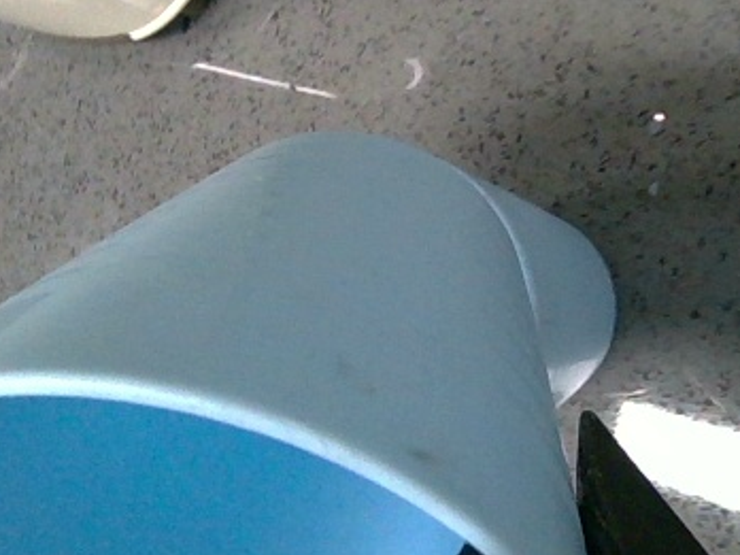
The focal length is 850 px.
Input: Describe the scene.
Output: A light blue, cup-like object with a brighter blue inside fills much of the view, above a grey speckled surface. Part of a cream-coloured object shows at the top left, and a dark pointed shape, probably a gripper finger, is at the bottom right. A bright white patch of light lies near the right edge.
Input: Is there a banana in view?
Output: No, there isn't one.
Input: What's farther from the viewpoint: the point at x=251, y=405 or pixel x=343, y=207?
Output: pixel x=343, y=207
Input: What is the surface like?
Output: It is a grey, speckled surface with a few pale marks on it.
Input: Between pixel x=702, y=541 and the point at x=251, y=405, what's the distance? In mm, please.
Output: ~194 mm
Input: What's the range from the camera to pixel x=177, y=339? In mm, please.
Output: ~69 mm
